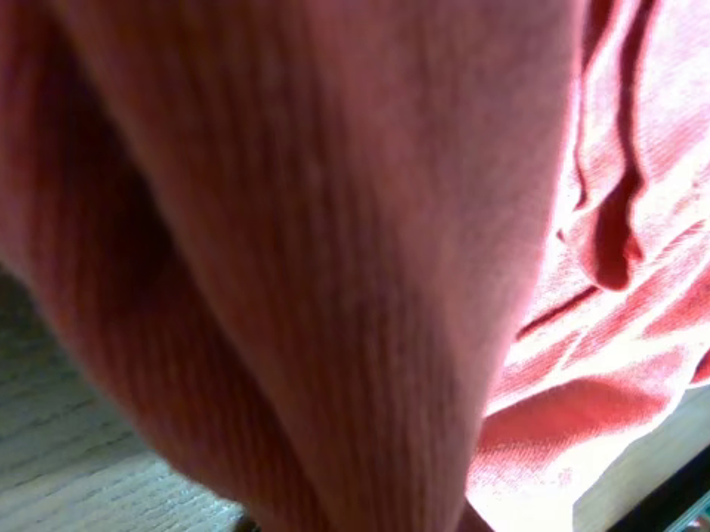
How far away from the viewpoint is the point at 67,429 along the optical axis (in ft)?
0.234

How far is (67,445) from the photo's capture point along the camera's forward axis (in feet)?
0.239

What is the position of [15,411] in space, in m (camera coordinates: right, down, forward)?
(-0.046, 0.020, 0.066)

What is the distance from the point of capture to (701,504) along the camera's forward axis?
0.356 m

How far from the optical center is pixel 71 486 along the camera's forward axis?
7.7cm

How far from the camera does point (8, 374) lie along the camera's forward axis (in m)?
0.063

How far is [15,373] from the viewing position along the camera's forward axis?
0.208 feet

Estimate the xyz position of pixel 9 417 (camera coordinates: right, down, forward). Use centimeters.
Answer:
(-4.7, 2.0, 6.6)

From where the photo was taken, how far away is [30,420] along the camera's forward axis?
6.8cm

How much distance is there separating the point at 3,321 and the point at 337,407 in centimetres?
4.2

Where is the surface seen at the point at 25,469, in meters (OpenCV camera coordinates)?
(-0.048, 0.030, 0.071)

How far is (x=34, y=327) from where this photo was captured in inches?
2.44

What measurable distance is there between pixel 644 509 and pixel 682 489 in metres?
0.040

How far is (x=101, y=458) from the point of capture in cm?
7.7
